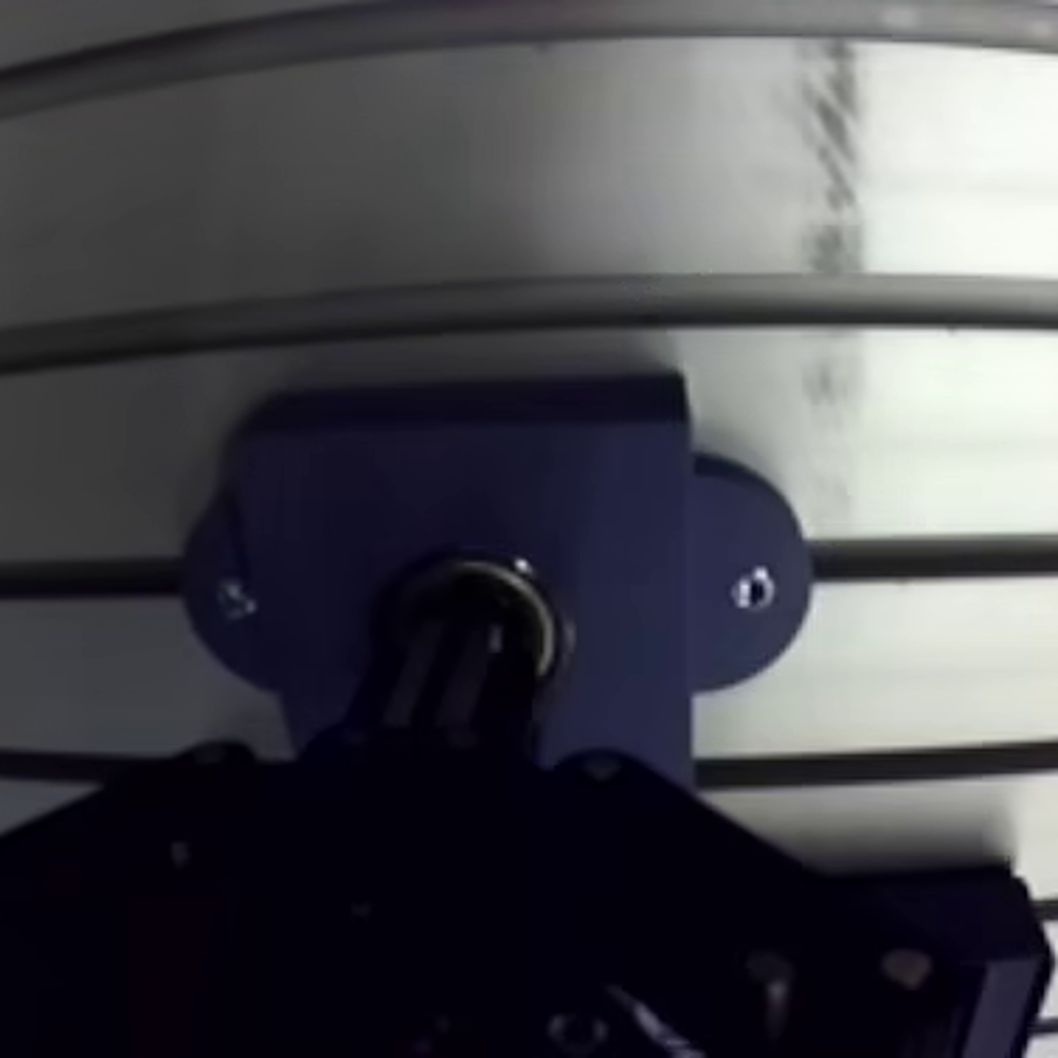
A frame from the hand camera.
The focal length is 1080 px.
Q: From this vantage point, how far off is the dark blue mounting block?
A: approximately 17.7 centimetres
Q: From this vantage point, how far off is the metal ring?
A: approximately 17.4 centimetres
